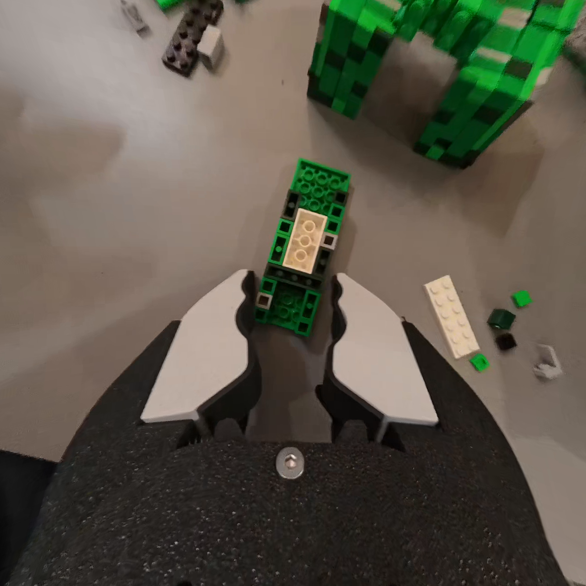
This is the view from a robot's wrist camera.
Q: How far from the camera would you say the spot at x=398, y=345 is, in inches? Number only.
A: 3.2
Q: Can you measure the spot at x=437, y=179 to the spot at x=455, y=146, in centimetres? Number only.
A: 2.0
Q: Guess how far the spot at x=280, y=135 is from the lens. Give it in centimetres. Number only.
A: 14.8
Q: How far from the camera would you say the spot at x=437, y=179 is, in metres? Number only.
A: 0.153
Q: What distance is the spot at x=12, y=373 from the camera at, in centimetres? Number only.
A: 13.9
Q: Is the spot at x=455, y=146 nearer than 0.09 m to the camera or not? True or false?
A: False.
